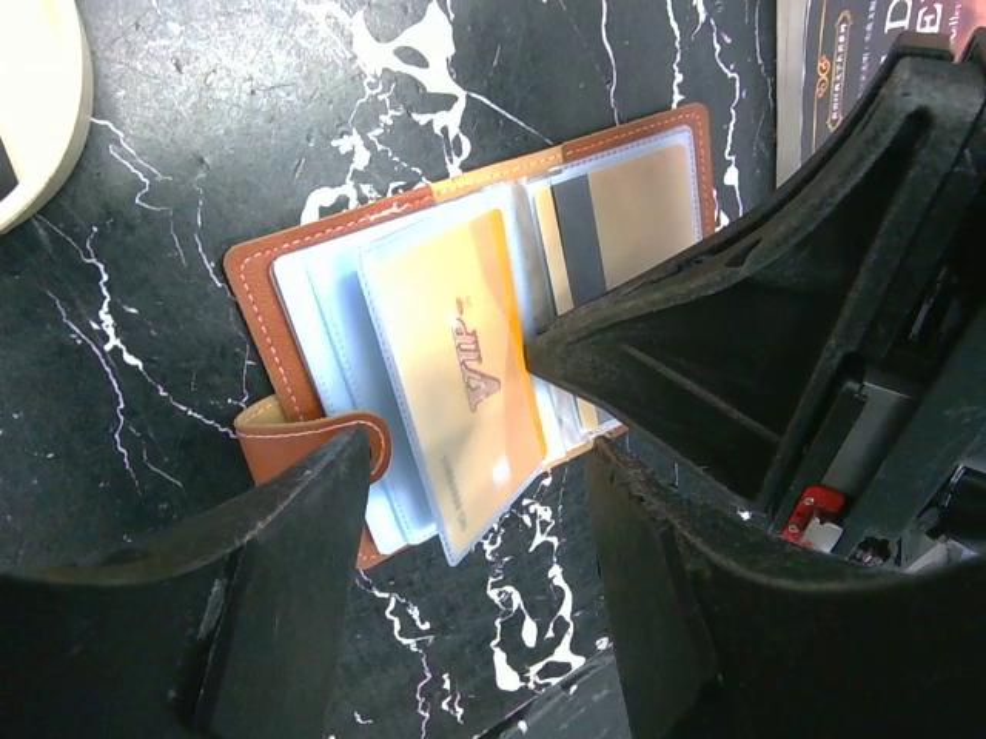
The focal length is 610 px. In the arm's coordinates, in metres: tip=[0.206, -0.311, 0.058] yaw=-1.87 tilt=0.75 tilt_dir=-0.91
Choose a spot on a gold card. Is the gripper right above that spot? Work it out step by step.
Gold card: pixel (439, 291)
Spot straight below the gripper: (436, 421)
Error right in the image ≈ 0.003 m
Error up in the image ≈ 0.035 m
Image right, in the arm's axes = (cos(yaw), sin(yaw)) = (cos(-1.87), sin(-1.87)) = (-0.295, -0.956)
Image up, in the arm's axes = (-sin(yaw), cos(yaw)) = (0.956, -0.295)
Move = error right * image right + error up * image up = 0.003 * (-0.295, -0.956) + 0.035 * (0.956, -0.295) = (0.033, -0.013) m
New position = tip + move = (0.206, -0.311) + (0.033, -0.013) = (0.239, -0.324) m
Distance to move = sqrt(0.033^2 + (-0.013)^2) = 0.035 m
Lined up (within 0.02 m)? 0.035 >= 0.02, so no
